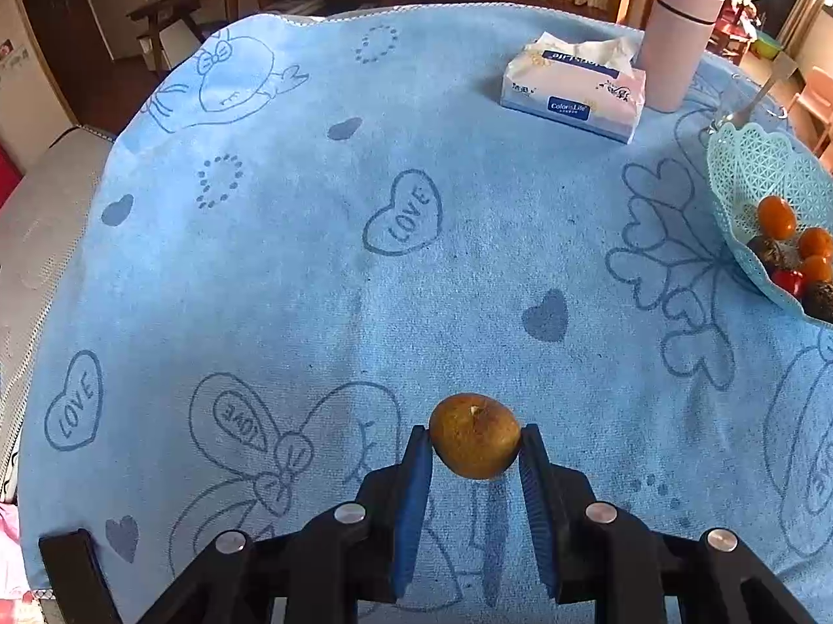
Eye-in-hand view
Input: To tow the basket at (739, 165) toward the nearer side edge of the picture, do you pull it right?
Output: Yes
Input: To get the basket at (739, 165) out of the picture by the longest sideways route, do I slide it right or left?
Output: Left
